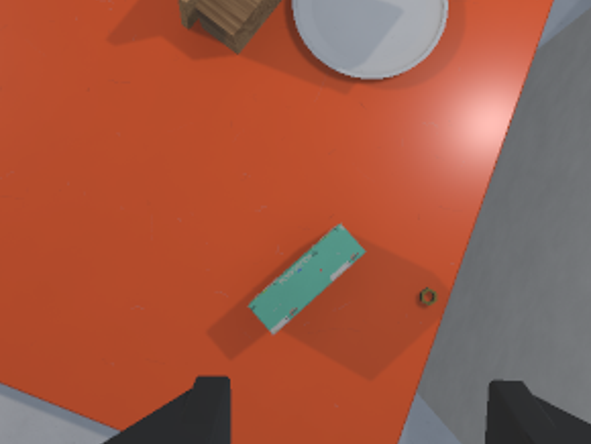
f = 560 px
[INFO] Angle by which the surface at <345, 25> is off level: 0 degrees
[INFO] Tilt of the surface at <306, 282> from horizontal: 0 degrees
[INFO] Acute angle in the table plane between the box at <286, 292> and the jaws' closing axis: 42 degrees
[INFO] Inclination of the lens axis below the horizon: 87 degrees
